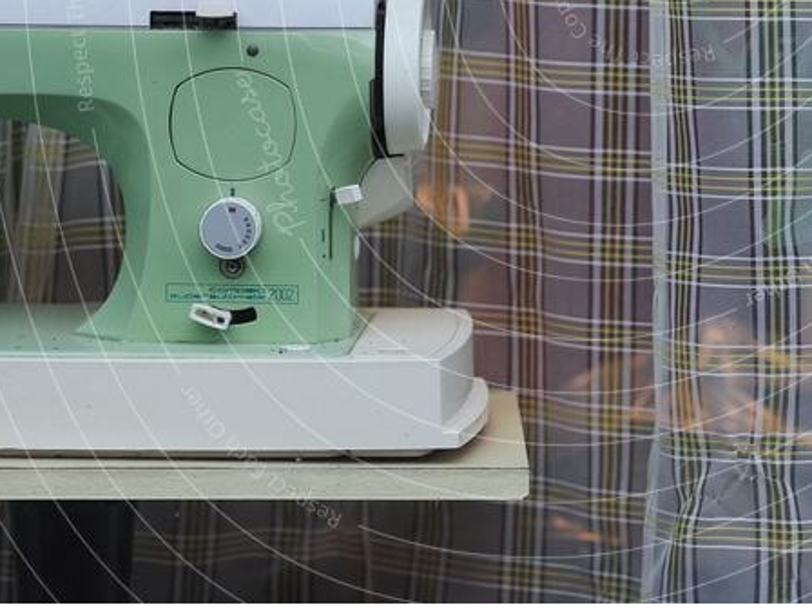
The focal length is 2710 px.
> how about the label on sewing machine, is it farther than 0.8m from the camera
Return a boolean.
True
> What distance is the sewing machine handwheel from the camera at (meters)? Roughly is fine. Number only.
1.5
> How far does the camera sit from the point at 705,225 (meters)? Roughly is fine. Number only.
1.7
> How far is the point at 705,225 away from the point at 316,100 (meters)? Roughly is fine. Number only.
0.3
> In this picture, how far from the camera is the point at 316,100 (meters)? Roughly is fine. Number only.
1.5
